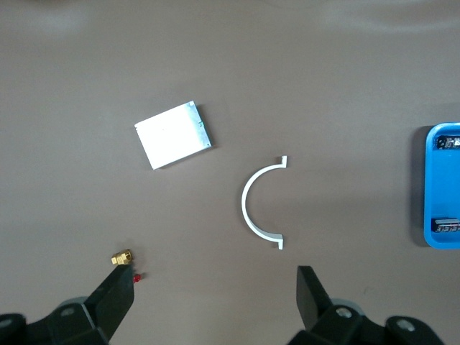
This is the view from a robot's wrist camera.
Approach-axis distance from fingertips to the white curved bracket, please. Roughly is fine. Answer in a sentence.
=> That'd be 0.42 metres.
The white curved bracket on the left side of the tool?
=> no
